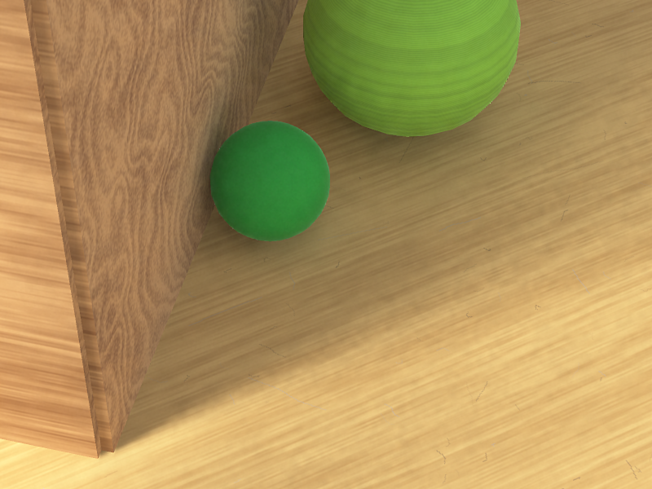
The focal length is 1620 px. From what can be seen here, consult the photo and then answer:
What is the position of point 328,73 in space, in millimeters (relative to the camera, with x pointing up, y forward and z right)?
(62, 590, 1)

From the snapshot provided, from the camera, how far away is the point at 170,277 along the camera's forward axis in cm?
55.2

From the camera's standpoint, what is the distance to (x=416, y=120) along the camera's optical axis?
0.589 meters

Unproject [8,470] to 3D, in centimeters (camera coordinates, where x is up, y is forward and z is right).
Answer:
(-7.2, 51.4, -10.1)

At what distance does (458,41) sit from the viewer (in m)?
0.572

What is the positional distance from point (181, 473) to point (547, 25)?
0.869 feet

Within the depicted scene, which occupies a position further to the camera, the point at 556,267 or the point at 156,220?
the point at 556,267

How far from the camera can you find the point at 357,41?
22.65 inches

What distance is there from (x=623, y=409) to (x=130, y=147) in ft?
0.607

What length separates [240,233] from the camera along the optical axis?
1.881ft

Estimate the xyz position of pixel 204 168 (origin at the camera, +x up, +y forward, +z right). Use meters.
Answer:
(0.027, 0.571, -0.043)

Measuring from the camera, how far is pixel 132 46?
0.462 m

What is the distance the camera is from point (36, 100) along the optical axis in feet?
1.338

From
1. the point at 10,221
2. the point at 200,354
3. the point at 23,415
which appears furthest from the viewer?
the point at 200,354

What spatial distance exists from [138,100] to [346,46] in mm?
122

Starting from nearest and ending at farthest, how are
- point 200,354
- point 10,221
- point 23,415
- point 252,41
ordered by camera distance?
point 10,221
point 23,415
point 200,354
point 252,41

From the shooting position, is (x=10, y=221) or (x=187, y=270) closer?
(x=10, y=221)

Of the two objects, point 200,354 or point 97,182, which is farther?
point 200,354

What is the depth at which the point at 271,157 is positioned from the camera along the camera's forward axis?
555 mm

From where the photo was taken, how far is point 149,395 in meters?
0.536

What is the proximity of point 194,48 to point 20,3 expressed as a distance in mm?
147

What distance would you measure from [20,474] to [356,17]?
0.648 ft

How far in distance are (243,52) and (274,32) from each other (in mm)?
49
